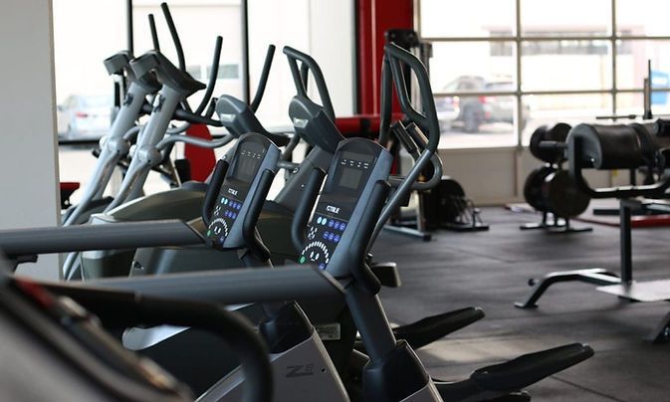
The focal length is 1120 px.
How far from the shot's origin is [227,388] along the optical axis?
7.25 ft

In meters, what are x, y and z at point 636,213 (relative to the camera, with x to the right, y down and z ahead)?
(2.77, 0.11, 10.24)

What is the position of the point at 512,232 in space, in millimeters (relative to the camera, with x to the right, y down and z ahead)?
(1514, 268, 9531)

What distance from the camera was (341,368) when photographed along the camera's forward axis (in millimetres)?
3219

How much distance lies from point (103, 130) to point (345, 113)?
2.50 meters

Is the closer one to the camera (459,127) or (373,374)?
(373,374)

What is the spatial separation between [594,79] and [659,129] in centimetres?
739

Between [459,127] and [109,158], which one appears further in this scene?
[459,127]

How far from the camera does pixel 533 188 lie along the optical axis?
356 inches

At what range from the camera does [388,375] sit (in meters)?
2.19

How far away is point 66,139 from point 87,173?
372 millimetres

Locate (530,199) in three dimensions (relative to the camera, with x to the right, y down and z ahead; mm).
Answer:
(1595, -12, 9117)

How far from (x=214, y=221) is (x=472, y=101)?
973 cm

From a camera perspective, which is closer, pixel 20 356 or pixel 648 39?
pixel 20 356

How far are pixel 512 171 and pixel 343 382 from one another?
361 inches

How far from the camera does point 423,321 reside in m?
3.75

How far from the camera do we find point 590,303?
5.97 m

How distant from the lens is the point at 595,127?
5.13 m

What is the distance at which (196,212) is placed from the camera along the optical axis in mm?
3936

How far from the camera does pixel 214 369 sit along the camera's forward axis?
314 cm

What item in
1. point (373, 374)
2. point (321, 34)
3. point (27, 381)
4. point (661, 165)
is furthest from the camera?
point (321, 34)

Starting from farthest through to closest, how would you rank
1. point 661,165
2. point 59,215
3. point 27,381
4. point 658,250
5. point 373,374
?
point 658,250, point 661,165, point 59,215, point 373,374, point 27,381

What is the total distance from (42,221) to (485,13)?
8472 mm
